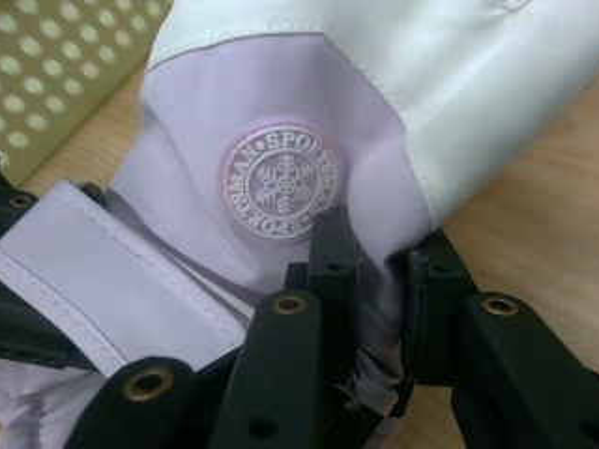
Q1. Can you tell me which is farther away, the round snowflake badge at [281, 178] or point [566, 257]?
A1. Point [566, 257]

Q2. Let me know the depth of the glove at [496, 75]. No need to be exact.
A2. 8 centimetres

Q3. What's the distance to point [60, 86] from the camera position? No need to be exact.
A3. 26 centimetres

Q4. What's the z-distance of point [358, 88] from the camera? No need to be exact.
A4. 8 centimetres

Q5. Estimate the distance between the camera and point [255, 144]. No need to be exact.
A5. 8 centimetres

Q6. For the log: distance between the round snowflake badge at [281, 178] and the glove at [496, 75]? No need to be exact.
A6. 5 centimetres

